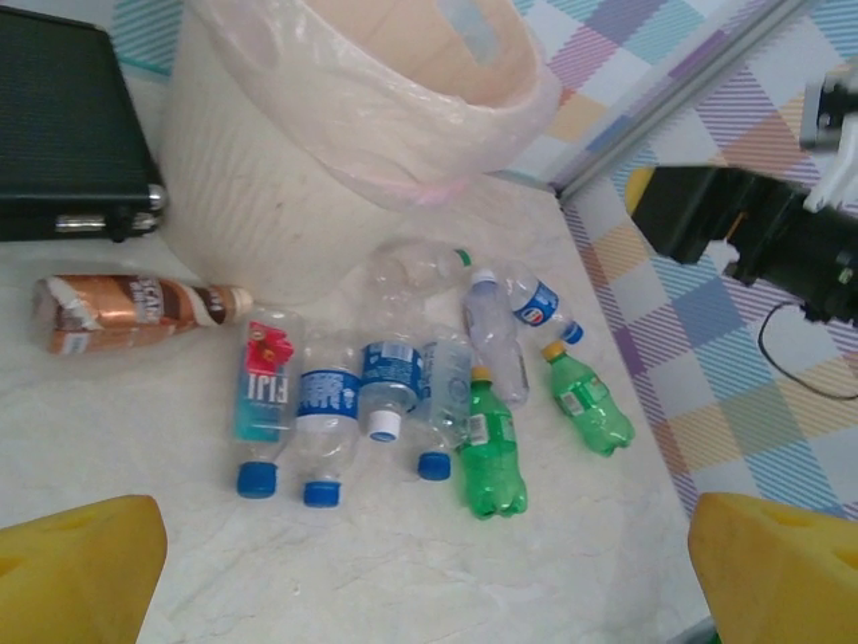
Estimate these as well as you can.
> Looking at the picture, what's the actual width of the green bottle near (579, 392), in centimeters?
6.3
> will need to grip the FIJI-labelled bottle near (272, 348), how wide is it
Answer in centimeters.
4.7
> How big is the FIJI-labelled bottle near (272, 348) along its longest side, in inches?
6.4
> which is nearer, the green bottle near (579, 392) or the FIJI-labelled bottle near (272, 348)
FIJI-labelled bottle
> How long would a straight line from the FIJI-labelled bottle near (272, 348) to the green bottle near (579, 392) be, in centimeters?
39.9
